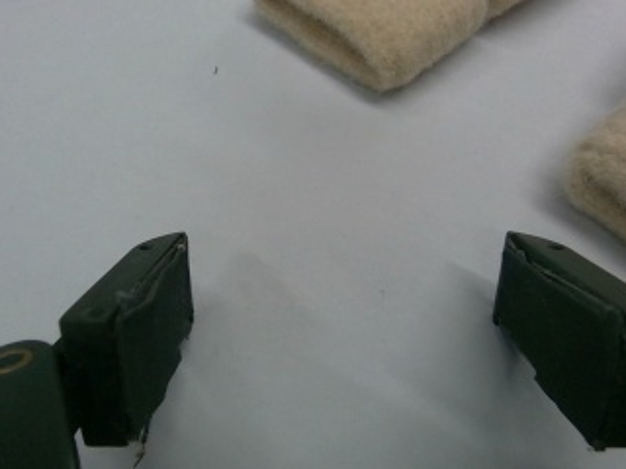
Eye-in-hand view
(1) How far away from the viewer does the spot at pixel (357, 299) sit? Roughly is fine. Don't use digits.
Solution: eleven centimetres
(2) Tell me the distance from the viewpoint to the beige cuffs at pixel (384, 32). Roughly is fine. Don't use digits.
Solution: thirteen centimetres
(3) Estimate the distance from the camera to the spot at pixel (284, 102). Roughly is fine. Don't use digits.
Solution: fourteen centimetres
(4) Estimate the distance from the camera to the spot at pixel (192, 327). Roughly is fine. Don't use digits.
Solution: ten centimetres
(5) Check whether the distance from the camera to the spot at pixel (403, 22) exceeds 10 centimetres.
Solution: yes
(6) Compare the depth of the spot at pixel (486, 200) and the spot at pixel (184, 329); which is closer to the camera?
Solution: the spot at pixel (184, 329)
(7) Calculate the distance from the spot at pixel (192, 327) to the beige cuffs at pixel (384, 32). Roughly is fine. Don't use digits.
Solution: ten centimetres
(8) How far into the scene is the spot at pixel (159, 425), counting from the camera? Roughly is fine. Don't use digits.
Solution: nine centimetres
